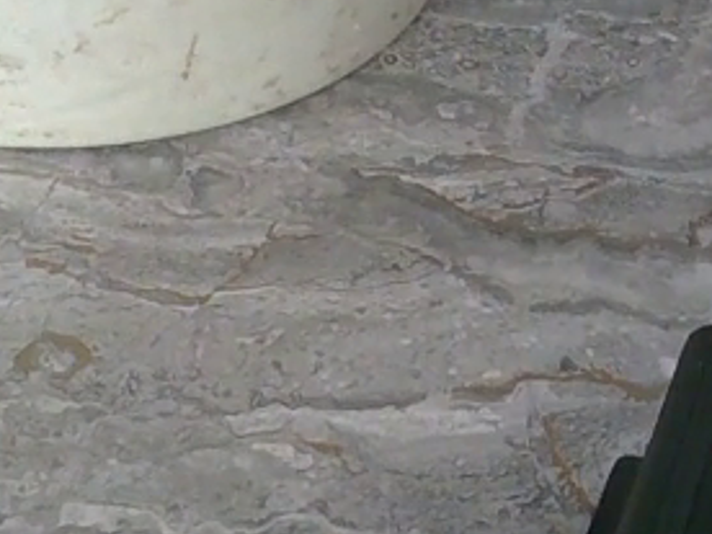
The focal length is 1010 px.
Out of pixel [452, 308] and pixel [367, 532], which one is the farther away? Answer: pixel [452, 308]
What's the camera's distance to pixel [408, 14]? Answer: 268 mm
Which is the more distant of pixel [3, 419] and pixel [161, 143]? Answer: pixel [161, 143]
